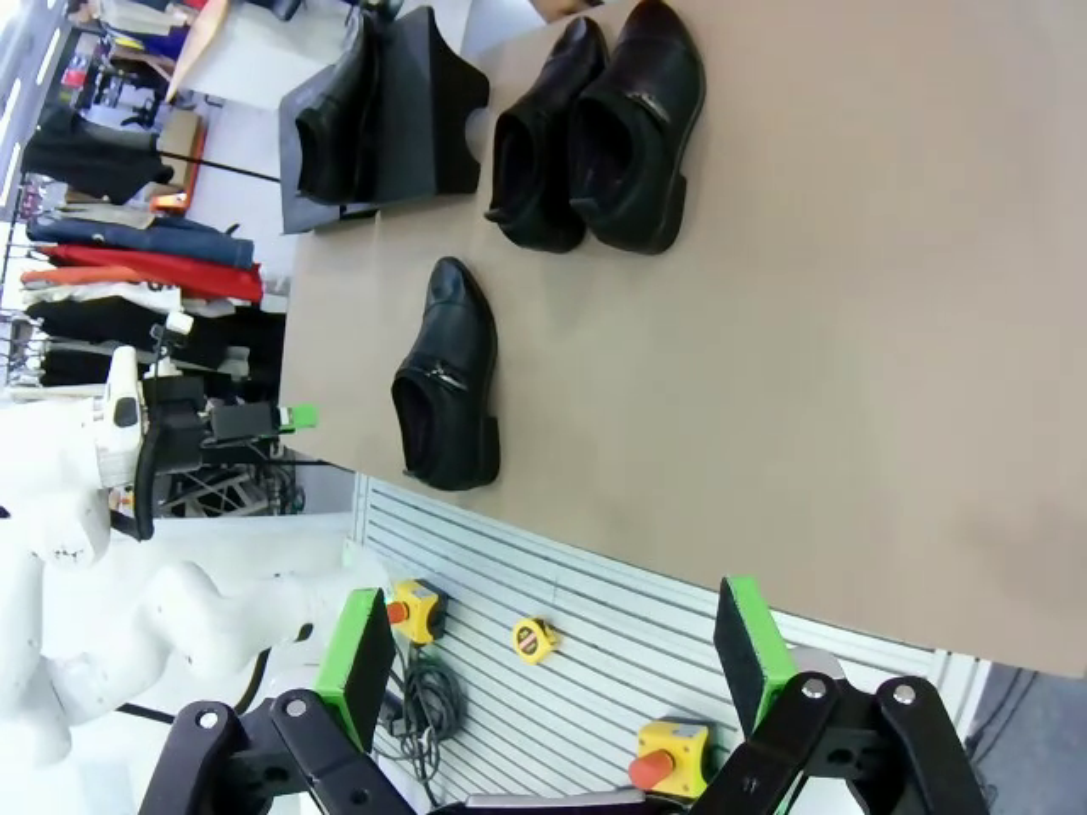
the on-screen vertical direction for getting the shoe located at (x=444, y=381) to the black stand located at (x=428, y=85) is up
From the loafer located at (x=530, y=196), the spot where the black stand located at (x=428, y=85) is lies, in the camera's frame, 0.123 m left, 0.187 m up and 0.100 m forward.
